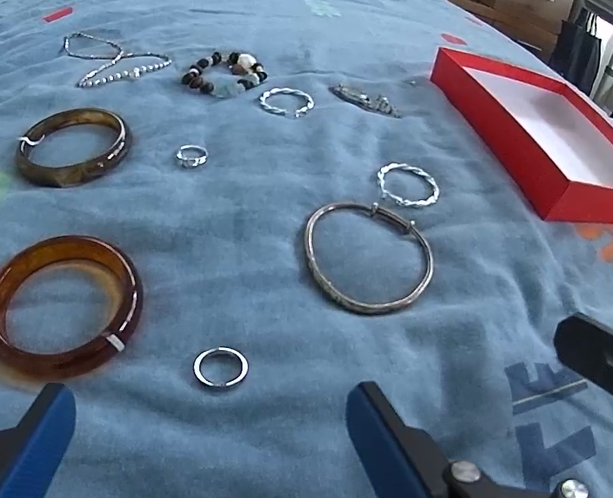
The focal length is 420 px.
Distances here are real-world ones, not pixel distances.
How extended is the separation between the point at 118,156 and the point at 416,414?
21.2 centimetres

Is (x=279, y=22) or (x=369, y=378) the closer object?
(x=369, y=378)

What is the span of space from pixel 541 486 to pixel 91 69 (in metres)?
0.419

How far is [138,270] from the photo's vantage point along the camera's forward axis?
185 millimetres

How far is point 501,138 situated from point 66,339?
32.7 cm

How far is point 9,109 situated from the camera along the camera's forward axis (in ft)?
0.806

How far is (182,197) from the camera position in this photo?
0.219 meters

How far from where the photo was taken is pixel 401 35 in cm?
49.9

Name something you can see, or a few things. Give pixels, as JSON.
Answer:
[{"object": "twisted silver bracelet", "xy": [408, 184]}, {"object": "dark brown bangle", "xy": [72, 146]}, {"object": "bead bracelet", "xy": [223, 71]}, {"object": "amber bangle", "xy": [62, 307]}, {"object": "chain necklace", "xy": [109, 59]}, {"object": "large silver bangle", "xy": [367, 258]}]

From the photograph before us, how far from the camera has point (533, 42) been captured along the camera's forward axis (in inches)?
63.13

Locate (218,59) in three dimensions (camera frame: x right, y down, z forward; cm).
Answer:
(-6.7, -16.1, 32.5)

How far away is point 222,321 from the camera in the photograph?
17.7cm

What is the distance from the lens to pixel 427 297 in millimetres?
207

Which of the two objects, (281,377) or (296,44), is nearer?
(281,377)

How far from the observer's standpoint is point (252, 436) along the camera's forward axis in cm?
14.4

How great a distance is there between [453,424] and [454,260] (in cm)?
9.1

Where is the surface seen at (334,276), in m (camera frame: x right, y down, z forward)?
(0.014, 0.013, 0.206)

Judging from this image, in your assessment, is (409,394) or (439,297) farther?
(439,297)
